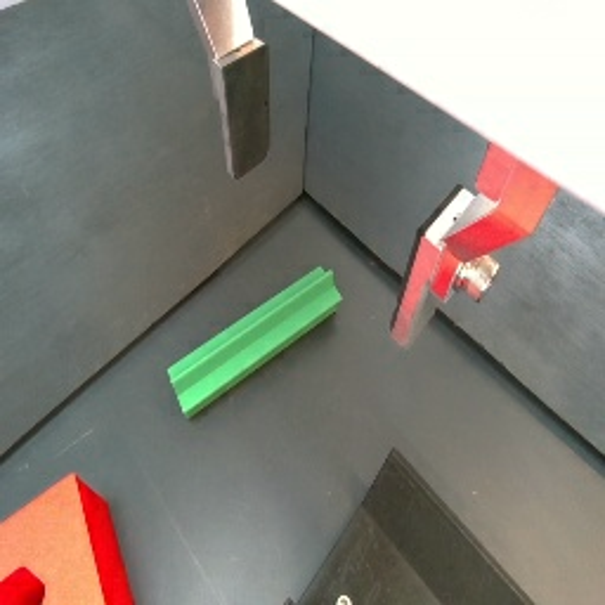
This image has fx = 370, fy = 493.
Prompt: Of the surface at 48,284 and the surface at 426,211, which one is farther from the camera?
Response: surface at 426,211

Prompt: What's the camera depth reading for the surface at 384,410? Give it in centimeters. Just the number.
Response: 30.2

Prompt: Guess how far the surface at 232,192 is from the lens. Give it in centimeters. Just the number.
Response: 36.4

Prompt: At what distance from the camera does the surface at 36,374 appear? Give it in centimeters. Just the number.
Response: 28.7

